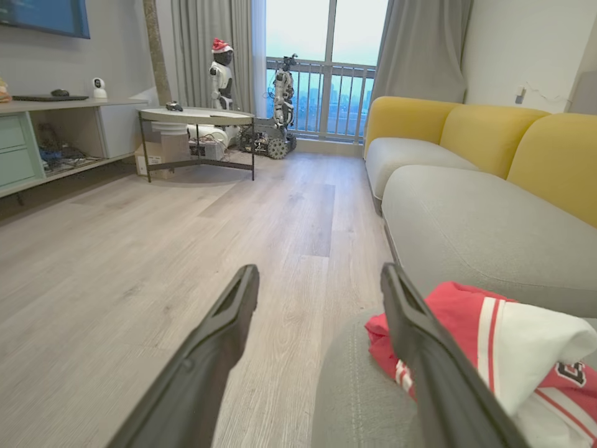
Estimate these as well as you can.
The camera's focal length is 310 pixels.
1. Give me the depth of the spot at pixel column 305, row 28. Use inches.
136.4 in
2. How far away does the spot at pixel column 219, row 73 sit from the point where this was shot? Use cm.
301.4 cm
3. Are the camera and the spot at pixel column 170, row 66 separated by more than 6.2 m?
no
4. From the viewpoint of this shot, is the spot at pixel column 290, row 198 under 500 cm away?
yes
